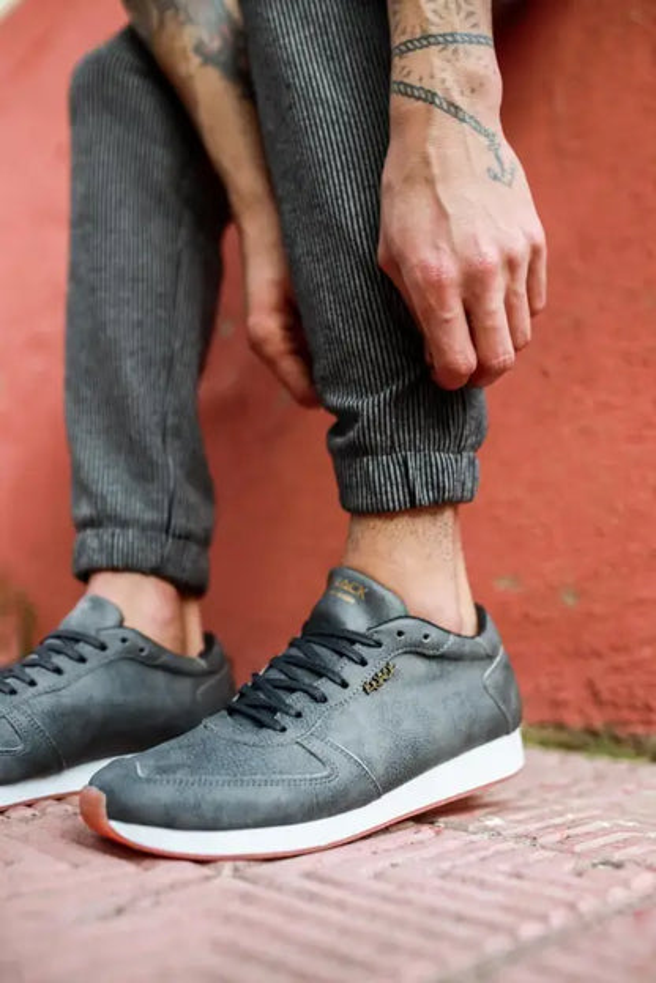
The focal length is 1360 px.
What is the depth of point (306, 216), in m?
0.946
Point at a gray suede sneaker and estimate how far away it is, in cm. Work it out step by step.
Position in the image: (327, 739)
Edges: (96, 830), (510, 667)
Size in pixels = sqrt((510 - 96)**2 + (830 - 667)**2) = 445 px
Real size ~ 28.3 cm
Distance = focal length * real size / size in pixels = 1360 * 28.3 / 445 = 86.5 cm
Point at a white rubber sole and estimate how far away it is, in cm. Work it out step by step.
Position in the image: (341, 824)
Edges: (98, 830), (521, 767)
Size in pixels = sqrt((521 - 98)**2 + (830 - 767)**2) = 428 px
Real size ~ 26.9 cm
Distance = focal length * real size / size in pixels = 1360 * 26.9 / 428 = 85.5 cm
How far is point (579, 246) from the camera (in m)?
1.176
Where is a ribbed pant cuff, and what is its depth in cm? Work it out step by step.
Position in the image: (406, 481)
Edges: (338, 484), (477, 476)
Size in pixels = sqrt((477 - 338)**2 + (484 - 476)**2) = 139 px
Real size ~ 9.3 cm
Distance = focal length * real size / size in pixels = 1360 * 9.3 / 139 = 91.0 cm
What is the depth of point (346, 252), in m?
0.923
